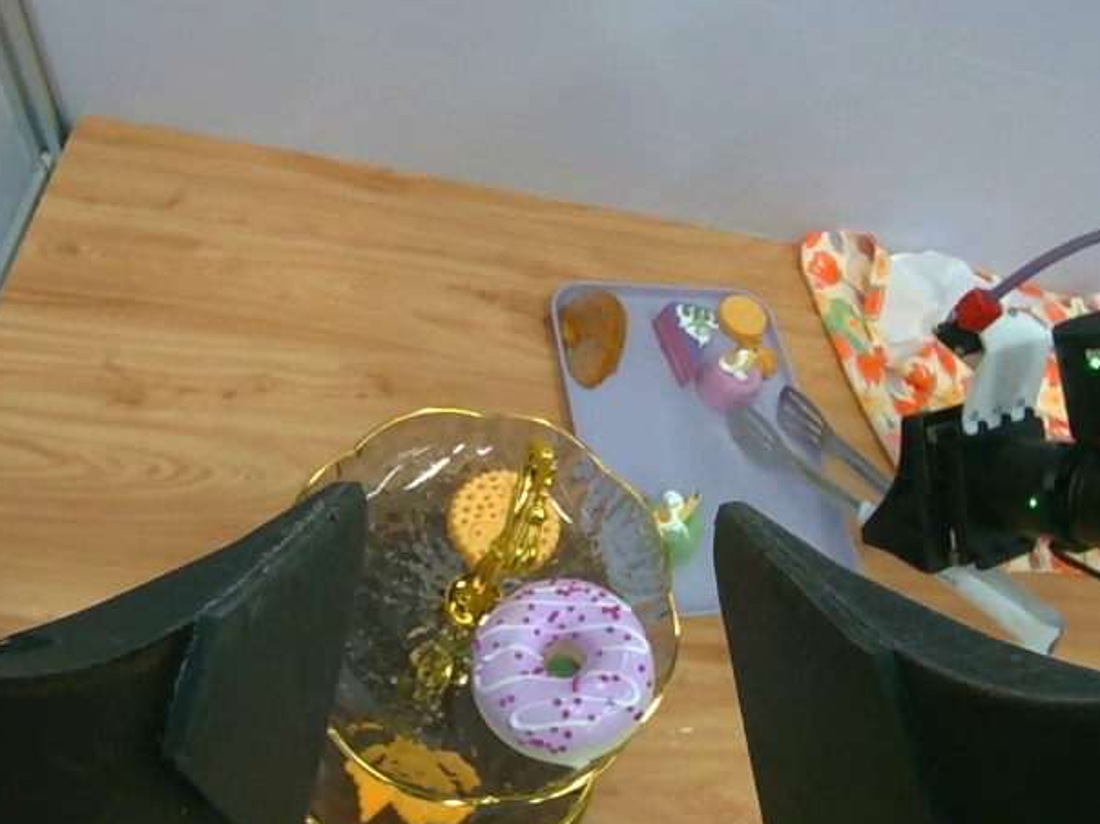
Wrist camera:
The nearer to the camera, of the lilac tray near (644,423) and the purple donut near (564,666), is the purple donut.
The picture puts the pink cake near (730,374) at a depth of 0.673 m.
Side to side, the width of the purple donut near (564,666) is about 0.065 m.
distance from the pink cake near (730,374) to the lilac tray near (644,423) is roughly 0.087 m
